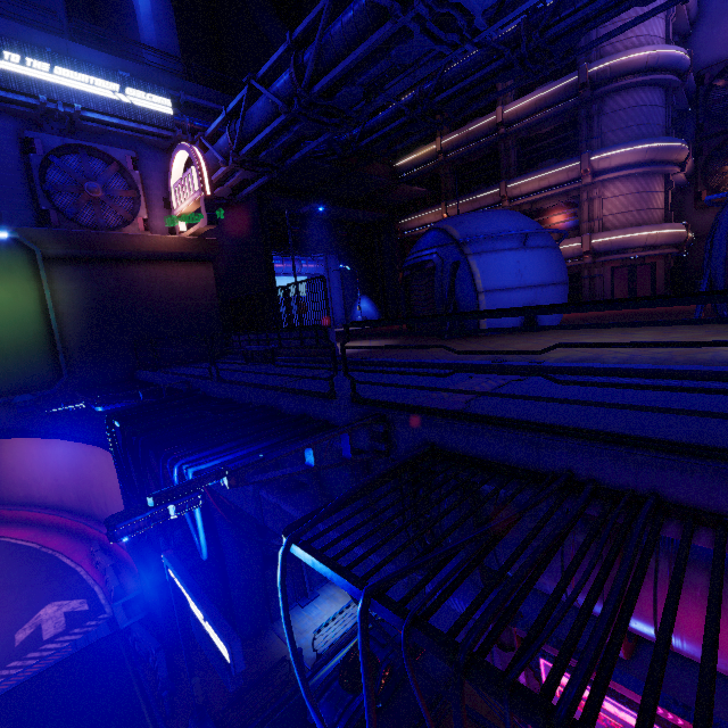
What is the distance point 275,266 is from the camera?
142ft

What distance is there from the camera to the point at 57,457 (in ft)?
92.8

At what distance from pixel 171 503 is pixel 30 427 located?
1500 cm

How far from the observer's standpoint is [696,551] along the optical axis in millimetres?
3254

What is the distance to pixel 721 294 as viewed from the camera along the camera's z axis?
2617 mm

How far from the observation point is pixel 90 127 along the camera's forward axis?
16.2 metres

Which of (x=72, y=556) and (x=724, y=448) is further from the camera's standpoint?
(x=72, y=556)

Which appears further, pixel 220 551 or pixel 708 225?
pixel 708 225

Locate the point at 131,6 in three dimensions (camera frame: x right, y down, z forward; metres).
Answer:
(-13.64, -20.98, 21.34)

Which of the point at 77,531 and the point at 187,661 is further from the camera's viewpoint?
the point at 77,531

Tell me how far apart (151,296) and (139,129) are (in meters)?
7.76

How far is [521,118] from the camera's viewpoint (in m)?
24.0

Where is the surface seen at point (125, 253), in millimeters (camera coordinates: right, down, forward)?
(-9964, -4637, 15219)

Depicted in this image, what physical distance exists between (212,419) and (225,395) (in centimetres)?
209

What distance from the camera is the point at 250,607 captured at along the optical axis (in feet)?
55.1

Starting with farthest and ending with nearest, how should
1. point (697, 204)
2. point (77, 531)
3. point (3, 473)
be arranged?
point (3, 473), point (77, 531), point (697, 204)

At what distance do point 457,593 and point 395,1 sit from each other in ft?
40.4

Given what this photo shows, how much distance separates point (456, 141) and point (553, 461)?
29.7 metres

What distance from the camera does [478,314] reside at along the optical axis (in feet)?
12.9

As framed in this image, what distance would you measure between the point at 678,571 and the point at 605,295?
2526 cm

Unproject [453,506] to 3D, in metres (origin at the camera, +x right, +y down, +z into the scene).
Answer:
(0.80, 1.27, 3.24)

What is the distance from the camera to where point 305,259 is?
46281 millimetres

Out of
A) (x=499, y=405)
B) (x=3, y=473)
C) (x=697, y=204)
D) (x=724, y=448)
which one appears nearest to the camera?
(x=724, y=448)
